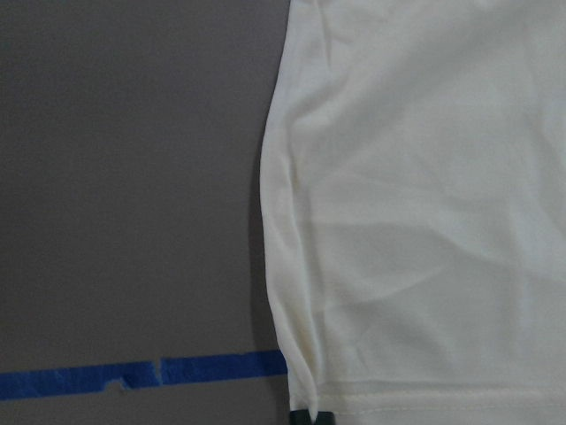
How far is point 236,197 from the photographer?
16.5 centimetres

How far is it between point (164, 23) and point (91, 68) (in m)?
0.033

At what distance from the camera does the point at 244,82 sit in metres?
0.165

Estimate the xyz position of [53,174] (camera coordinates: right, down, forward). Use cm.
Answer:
(-8.8, -1.5, 15.7)

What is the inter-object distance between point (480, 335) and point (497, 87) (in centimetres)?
11.6

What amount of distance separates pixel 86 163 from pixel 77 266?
0.040 m

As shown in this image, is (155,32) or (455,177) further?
(455,177)

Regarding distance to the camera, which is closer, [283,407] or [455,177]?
[283,407]

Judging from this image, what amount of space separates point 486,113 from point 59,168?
0.187m

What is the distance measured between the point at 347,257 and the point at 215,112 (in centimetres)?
8.1

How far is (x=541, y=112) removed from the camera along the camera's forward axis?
0.647ft

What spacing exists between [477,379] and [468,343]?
0.018 metres

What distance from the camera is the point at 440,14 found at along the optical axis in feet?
0.589

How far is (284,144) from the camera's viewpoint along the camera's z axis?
0.168 m

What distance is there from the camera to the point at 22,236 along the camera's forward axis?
156mm

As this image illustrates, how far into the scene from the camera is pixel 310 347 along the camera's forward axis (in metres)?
0.167

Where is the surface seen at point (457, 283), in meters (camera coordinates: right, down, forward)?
(0.079, 0.031, 0.187)

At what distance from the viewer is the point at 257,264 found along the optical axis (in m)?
0.167

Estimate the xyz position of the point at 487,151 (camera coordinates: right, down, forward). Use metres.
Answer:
(0.096, -0.030, 0.193)

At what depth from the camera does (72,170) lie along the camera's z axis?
0.518 feet

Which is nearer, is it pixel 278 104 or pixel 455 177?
pixel 278 104
